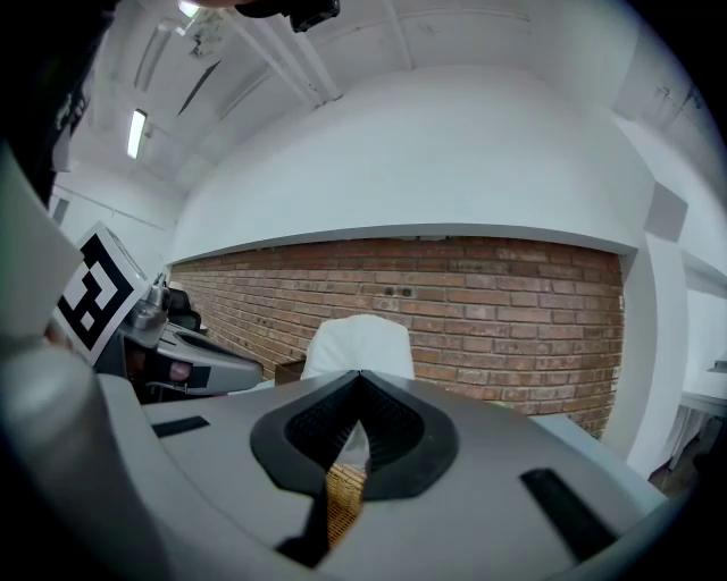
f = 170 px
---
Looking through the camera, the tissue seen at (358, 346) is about 4.8 inches away.
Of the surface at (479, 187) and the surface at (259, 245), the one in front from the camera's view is the surface at (479, 187).
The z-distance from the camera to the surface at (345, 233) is 27.8 inches.
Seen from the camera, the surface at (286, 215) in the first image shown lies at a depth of 32.4 inches.
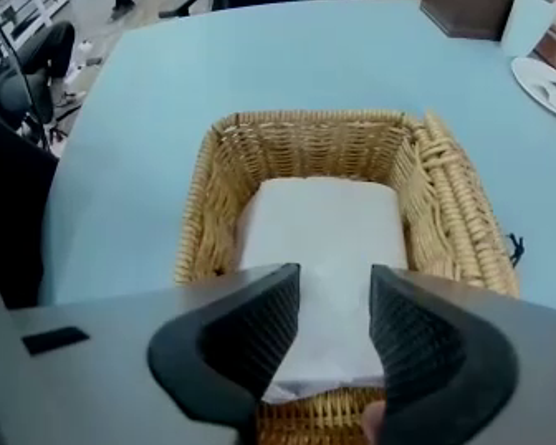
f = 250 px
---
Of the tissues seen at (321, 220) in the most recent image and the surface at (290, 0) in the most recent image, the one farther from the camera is the surface at (290, 0) in the most recent image.
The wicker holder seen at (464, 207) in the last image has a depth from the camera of 3.9 inches.
